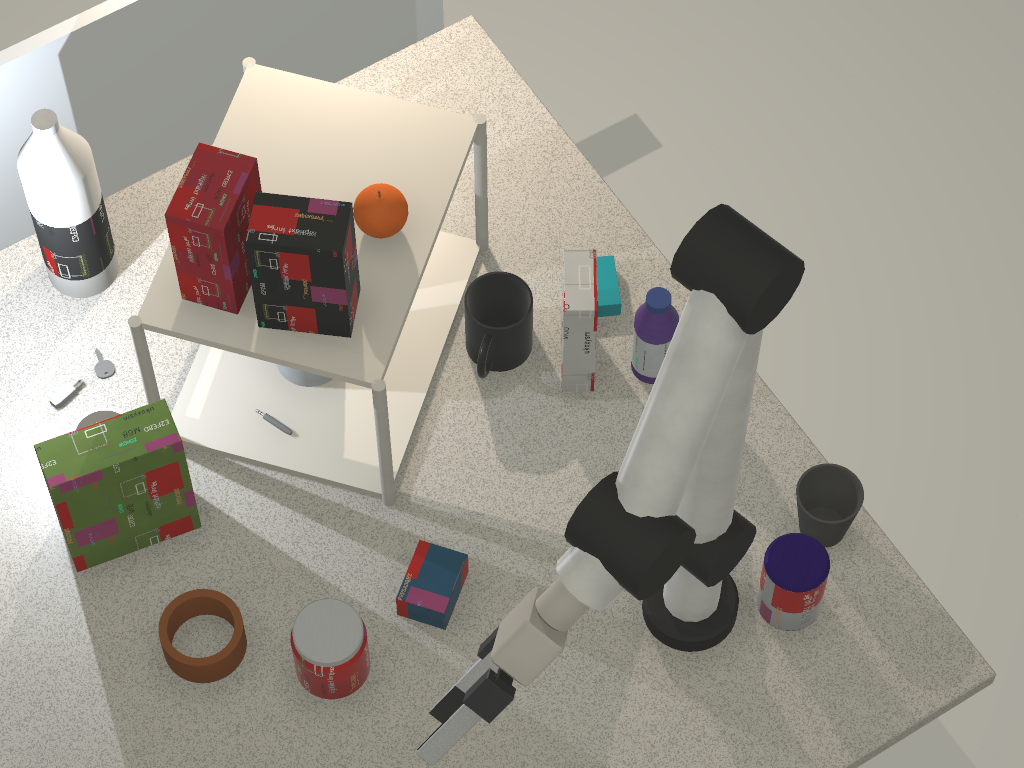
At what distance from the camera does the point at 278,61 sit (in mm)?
3410

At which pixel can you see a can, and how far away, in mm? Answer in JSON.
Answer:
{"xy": [793, 581], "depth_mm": 2861}

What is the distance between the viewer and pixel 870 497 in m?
3.726

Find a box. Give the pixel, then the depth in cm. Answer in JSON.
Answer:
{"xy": [213, 227], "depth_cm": 270.7}

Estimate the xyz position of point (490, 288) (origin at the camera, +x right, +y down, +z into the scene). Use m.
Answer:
(-0.026, -0.115, 3.108)

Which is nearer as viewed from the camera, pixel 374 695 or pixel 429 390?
pixel 374 695

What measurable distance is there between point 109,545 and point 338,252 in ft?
1.680

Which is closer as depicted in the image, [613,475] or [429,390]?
[613,475]

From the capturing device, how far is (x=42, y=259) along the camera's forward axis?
126.34 inches

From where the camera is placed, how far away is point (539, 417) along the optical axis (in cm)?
309.4

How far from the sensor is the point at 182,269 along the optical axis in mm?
2803

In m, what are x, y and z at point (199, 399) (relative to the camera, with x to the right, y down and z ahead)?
(-0.375, 0.019, 3.092)

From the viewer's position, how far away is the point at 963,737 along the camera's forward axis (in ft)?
11.604

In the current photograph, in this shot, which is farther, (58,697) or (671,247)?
(671,247)

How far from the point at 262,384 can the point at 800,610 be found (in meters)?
0.705

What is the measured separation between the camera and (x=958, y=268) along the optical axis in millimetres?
3925

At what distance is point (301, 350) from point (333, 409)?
0.879ft

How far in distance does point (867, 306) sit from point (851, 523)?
97.4 centimetres

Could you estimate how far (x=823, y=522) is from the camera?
292.7 cm
